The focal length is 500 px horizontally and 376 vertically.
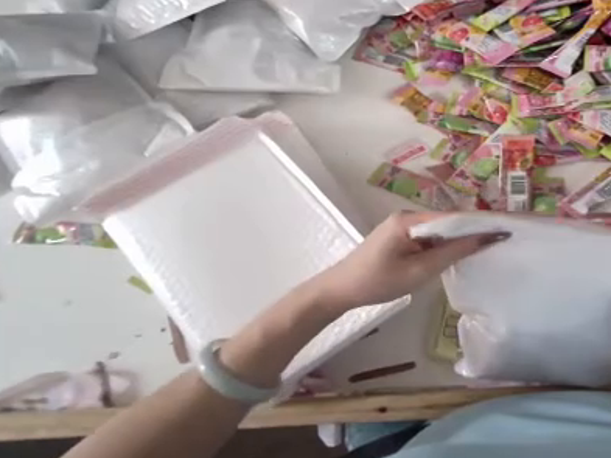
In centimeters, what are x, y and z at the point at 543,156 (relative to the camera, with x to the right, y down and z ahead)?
(22.3, -8.7, 43.4)

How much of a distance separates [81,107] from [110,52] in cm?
10.2

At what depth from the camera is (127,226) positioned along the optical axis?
0.52 metres

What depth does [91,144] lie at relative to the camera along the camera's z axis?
551 mm

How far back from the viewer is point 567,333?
0.32 m

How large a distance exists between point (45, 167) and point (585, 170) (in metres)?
0.52

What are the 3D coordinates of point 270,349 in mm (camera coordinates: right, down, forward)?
(-14, 94, 348)

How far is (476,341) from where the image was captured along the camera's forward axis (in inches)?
14.81

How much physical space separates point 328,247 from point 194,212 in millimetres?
125

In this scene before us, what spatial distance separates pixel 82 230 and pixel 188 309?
0.690 ft

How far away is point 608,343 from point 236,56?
49.6 cm

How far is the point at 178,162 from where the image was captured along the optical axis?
51.0 centimetres

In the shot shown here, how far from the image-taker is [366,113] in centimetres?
53.1

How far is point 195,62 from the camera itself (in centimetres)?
55.4

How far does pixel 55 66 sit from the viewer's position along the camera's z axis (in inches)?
21.26

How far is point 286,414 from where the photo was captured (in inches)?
18.14

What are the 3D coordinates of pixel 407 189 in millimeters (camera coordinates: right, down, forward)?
(97, -49, 491)
